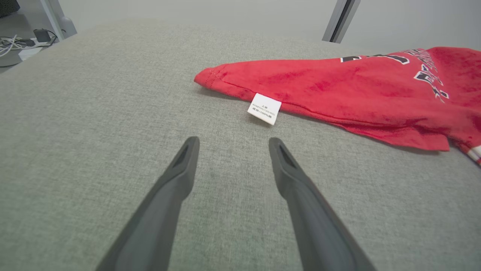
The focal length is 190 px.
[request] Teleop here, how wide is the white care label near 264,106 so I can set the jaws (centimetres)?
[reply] That'd be about 2.6 cm.
